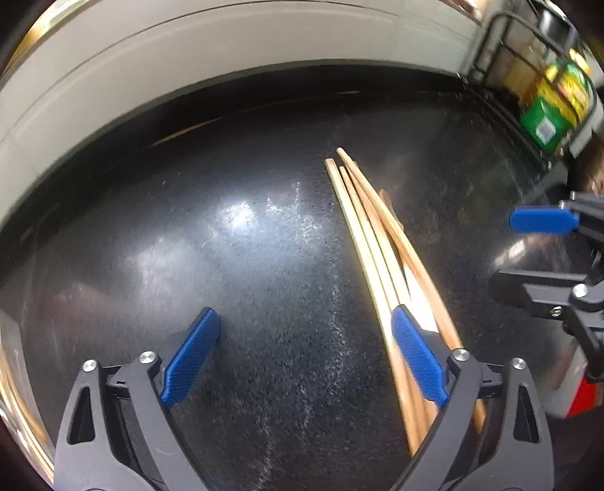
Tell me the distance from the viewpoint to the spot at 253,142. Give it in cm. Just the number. 17.7
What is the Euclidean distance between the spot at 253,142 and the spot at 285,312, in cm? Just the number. 13.7
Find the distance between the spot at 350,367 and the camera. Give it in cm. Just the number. 10.9
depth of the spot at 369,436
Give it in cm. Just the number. 9.1
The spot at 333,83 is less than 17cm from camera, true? no
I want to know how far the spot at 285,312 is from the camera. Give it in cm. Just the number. 12.1
